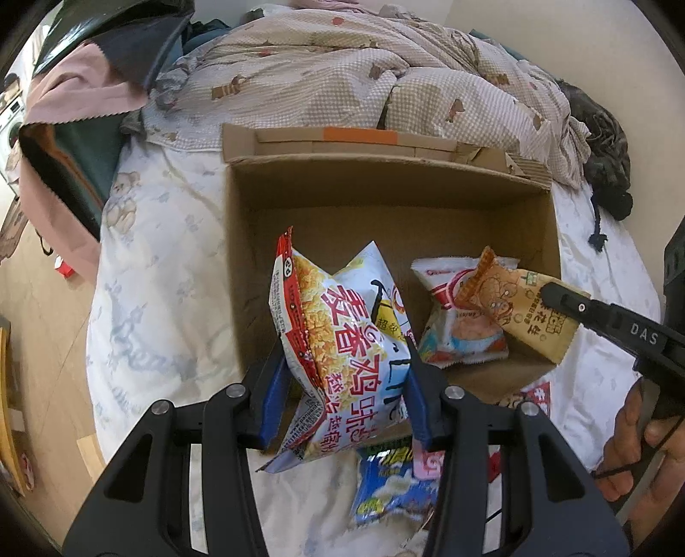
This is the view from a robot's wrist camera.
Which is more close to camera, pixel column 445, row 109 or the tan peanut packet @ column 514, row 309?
tan peanut packet @ column 514, row 309
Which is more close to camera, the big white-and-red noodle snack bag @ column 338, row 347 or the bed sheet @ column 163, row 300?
big white-and-red noodle snack bag
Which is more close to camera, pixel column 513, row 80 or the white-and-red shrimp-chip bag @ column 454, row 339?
white-and-red shrimp-chip bag @ column 454, row 339
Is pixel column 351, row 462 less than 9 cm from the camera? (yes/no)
no
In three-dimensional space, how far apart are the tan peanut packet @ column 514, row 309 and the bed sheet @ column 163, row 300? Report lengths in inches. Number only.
13.7
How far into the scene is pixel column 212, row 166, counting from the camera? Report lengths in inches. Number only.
13.7
